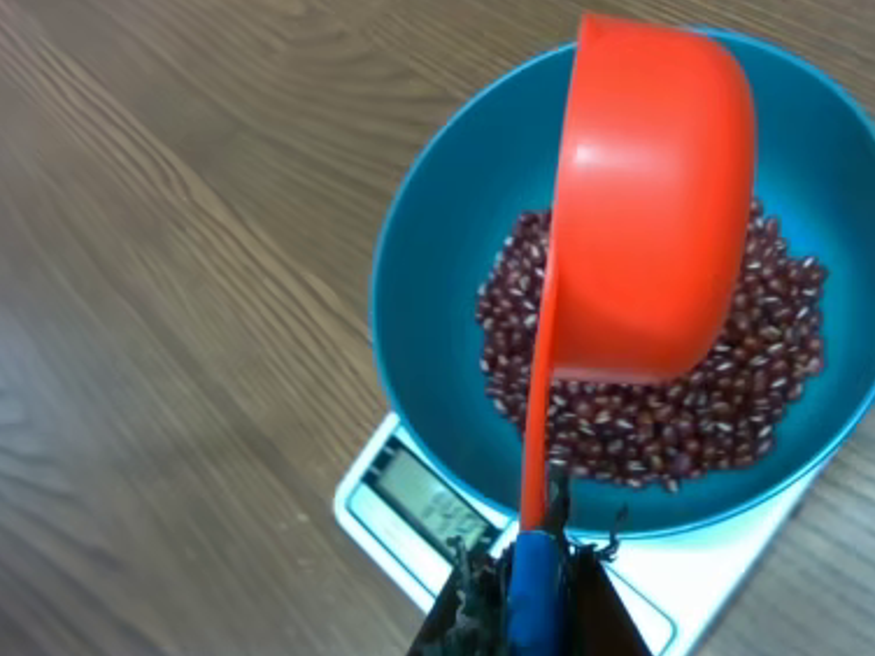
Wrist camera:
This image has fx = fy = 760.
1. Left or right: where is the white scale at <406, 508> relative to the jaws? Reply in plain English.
The white scale at <406, 508> lies to the gripper's left.
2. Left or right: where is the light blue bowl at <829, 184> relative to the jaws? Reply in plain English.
The light blue bowl at <829, 184> lies to the gripper's right.
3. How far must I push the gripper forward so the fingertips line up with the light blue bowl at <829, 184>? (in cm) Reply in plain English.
Looking down the gripper's axis, the fingertips are behind the light blue bowl at <829, 184> by 17.9 cm.
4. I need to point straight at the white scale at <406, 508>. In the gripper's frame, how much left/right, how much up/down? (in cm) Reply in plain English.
The in-plane displacement from the gripper axis to the white scale at <406, 508> amounts to 6.2 cm to the left and 13.2 cm down.
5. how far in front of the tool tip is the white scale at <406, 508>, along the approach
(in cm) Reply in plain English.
The forward offset of the white scale at <406, 508> from the gripper's fingertips along the gripper's pointing direction is 18.2 cm.
